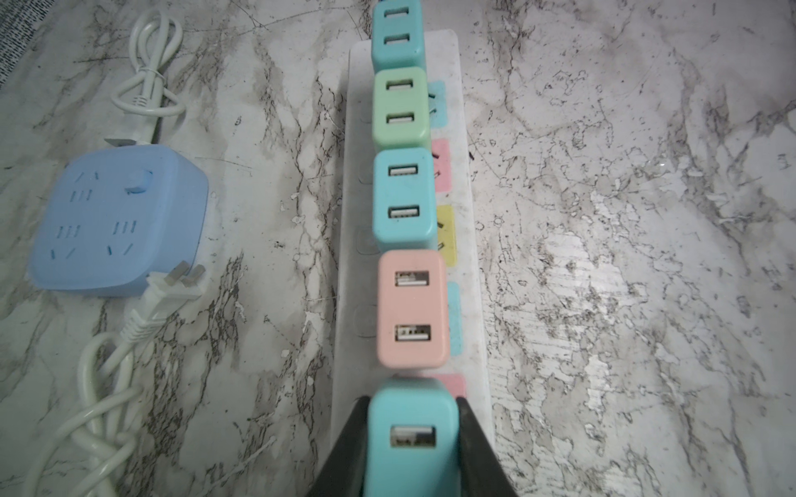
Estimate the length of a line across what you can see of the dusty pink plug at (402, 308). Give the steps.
Real size ~ 2.4 cm
Edge pixels: (377, 309), (448, 308)
Size in pixels = sqrt((448 - 377)**2 + (309 - 308)**2) = 71 px
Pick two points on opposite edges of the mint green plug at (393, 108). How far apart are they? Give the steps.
Real size ~ 2.5 cm
Edge pixels: (373, 109), (429, 108)
Size in pixels = sqrt((429 - 373)**2 + (109 - 108)**2) = 56 px
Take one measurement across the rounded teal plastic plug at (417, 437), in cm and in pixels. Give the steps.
Real size ~ 2.4 cm
Edge pixels: (367, 437), (458, 437)
Size in pixels = 458 - 367 = 91 px
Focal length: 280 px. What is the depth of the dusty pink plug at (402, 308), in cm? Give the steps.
Distance = focal length * real size / size in pixels = 280 * 2.4 / 71 = 9.5 cm
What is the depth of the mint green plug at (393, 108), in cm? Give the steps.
Distance = focal length * real size / size in pixels = 280 * 2.5 / 56 = 12.5 cm
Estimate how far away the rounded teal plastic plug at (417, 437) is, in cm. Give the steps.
Distance = focal length * real size / size in pixels = 280 * 2.4 / 91 = 7.4 cm
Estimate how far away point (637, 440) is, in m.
0.14
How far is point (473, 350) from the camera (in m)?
0.13
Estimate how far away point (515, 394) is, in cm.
15.2
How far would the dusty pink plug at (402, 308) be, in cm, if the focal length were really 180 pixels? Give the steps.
Distance = focal length * real size / size in pixels = 180 * 2.4 / 71 = 6.1 cm
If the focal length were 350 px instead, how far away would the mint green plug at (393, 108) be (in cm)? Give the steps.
Distance = focal length * real size / size in pixels = 350 * 2.5 / 56 = 15.6 cm
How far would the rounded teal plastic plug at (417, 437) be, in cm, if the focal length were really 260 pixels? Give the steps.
Distance = focal length * real size / size in pixels = 260 * 2.4 / 91 = 6.9 cm
